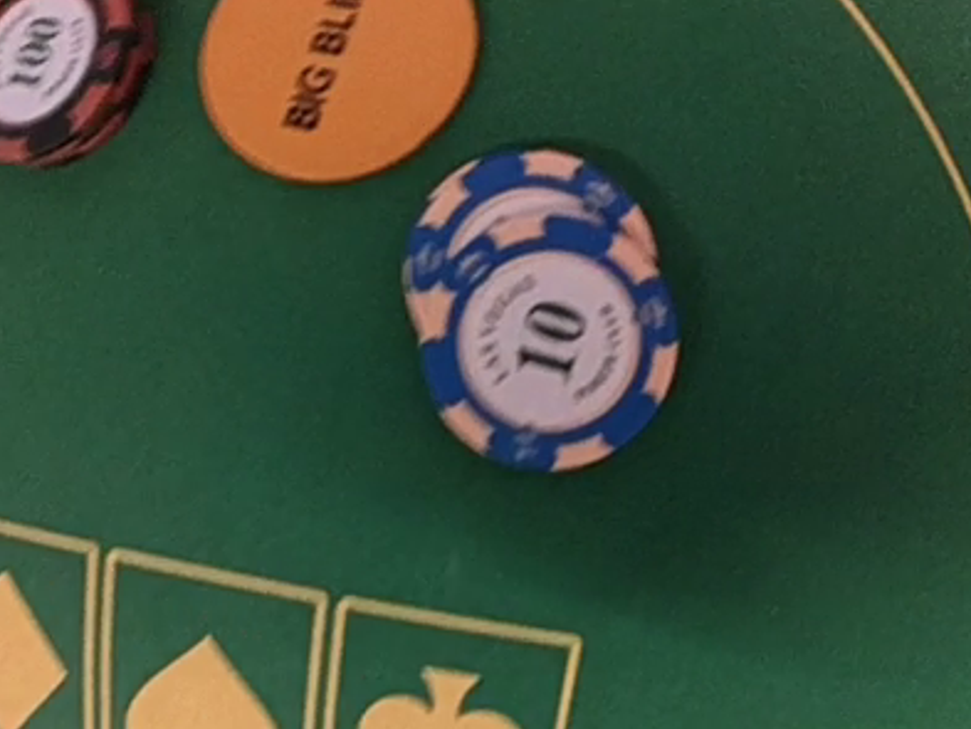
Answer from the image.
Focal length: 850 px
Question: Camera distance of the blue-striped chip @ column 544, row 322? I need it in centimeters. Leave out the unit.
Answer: 13.1

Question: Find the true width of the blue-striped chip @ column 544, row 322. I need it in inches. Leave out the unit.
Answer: 1.6

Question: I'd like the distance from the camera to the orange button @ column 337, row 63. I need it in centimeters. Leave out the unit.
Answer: 12.9

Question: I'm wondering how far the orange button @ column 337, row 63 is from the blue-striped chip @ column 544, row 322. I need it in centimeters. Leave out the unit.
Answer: 5.8

